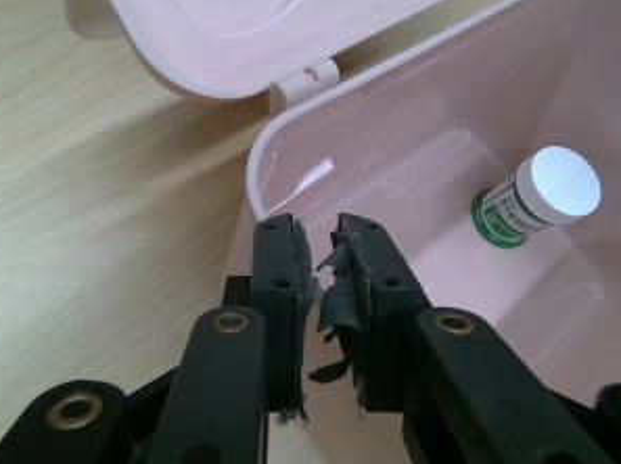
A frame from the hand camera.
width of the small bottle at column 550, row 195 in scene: 33mm.
